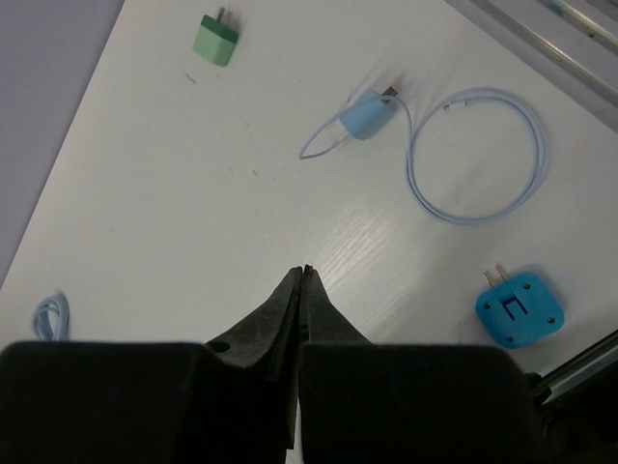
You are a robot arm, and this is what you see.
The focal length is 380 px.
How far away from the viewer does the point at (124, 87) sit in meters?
about 0.557 meters
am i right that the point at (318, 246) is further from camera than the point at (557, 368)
yes
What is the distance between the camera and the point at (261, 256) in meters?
about 0.484 meters
